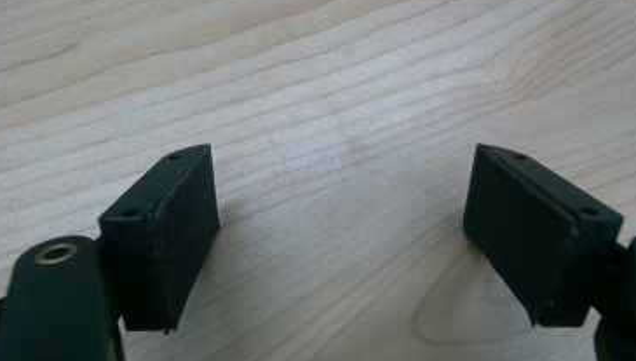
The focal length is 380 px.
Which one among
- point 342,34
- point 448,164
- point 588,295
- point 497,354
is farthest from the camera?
point 342,34

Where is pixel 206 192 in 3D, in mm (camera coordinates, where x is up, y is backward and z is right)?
(-3, -91, -27)

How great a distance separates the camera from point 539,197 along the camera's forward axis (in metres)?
0.074

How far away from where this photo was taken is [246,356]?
98 millimetres

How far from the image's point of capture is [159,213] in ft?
0.227

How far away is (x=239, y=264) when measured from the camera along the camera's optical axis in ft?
0.355

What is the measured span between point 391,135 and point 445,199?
0.027 meters

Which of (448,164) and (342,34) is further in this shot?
(342,34)

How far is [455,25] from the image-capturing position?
0.145 m

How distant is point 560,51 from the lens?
139 millimetres

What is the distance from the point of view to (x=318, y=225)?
113 millimetres

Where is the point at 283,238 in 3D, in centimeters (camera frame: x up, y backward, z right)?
(-1.7, -11.1, -1.0)

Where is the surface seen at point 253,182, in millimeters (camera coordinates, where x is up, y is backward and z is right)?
(-1, -119, -20)

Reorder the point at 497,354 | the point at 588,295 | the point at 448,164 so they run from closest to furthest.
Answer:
the point at 588,295, the point at 497,354, the point at 448,164

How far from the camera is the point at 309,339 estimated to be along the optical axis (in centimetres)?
10.0

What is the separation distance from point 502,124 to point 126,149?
0.124 metres

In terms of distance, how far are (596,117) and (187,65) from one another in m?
0.144

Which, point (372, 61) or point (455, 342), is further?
point (372, 61)

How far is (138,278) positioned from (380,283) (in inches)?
2.50

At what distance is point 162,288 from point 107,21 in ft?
0.403

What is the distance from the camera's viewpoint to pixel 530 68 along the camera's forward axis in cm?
13.6

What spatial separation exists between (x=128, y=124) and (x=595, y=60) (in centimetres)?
16.8

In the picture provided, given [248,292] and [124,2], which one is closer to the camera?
[248,292]
